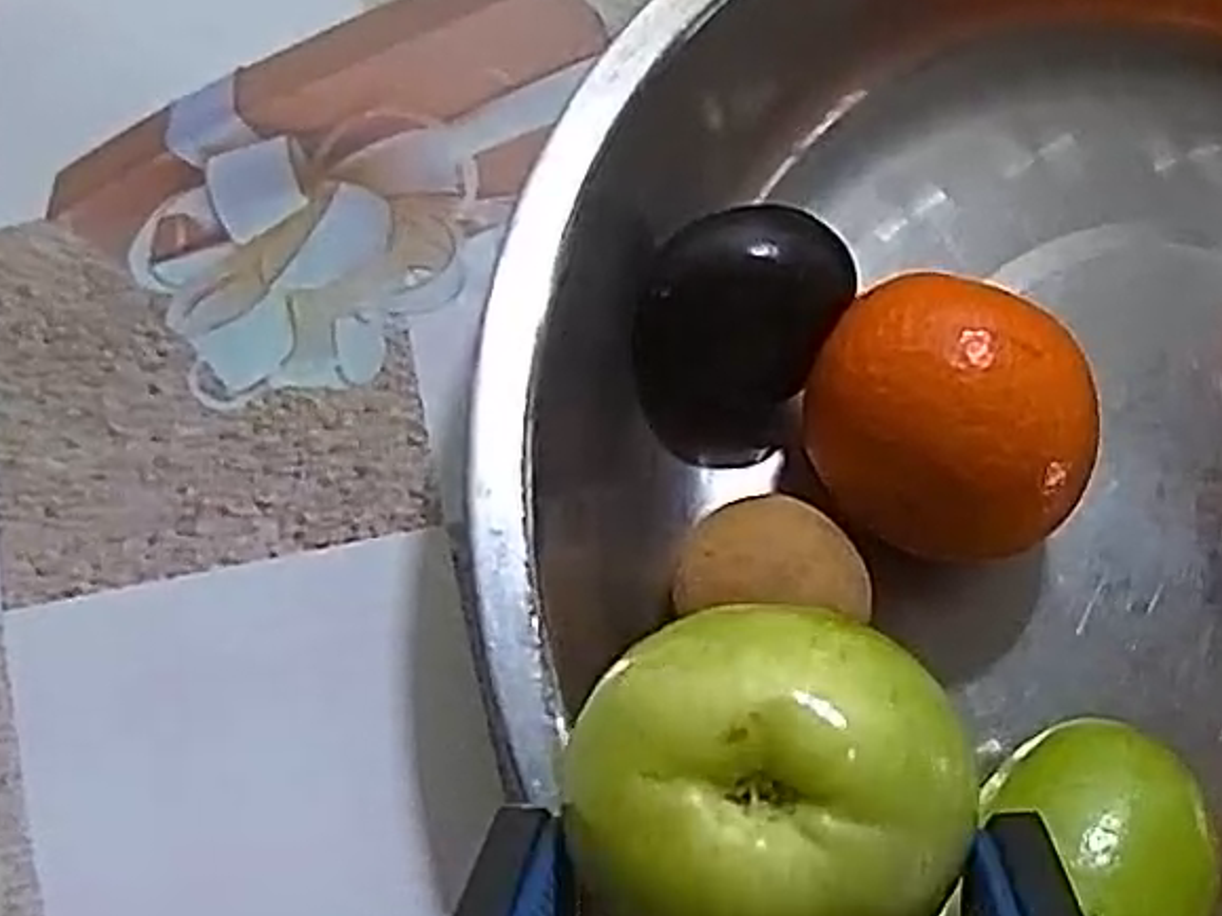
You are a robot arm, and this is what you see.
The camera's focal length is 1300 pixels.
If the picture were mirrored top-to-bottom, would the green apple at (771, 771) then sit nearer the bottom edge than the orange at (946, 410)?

No.

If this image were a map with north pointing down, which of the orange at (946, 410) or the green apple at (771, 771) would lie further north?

The green apple.

